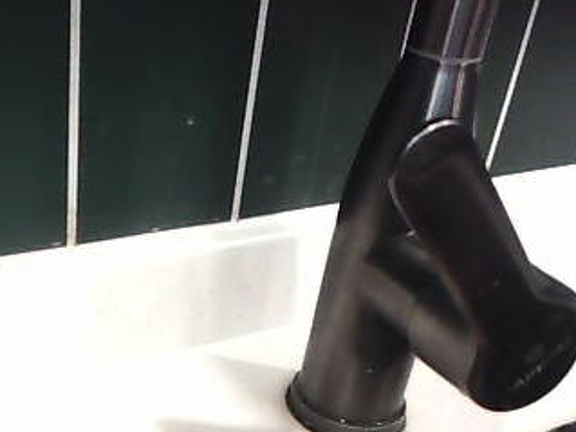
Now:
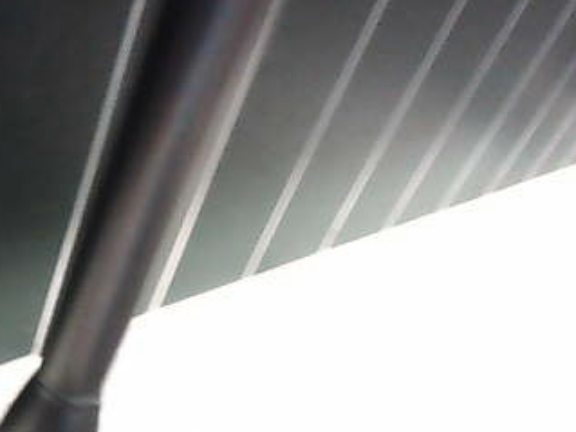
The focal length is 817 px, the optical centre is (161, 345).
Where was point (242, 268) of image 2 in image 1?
[573, 153]
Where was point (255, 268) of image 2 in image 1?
out of view
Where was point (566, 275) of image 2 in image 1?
out of view
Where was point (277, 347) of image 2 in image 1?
out of view
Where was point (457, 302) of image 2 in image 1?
out of view
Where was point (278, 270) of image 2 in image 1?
out of view
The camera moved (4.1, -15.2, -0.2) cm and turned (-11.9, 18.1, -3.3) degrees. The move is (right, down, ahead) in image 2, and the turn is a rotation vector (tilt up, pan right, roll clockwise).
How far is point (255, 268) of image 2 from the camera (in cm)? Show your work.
Match in image 1: out of view, so can't triangulate
Depth: about 48.2 cm
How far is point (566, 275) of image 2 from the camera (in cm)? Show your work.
Match in image 1: out of view, so can't triangulate
Depth: about 74.2 cm
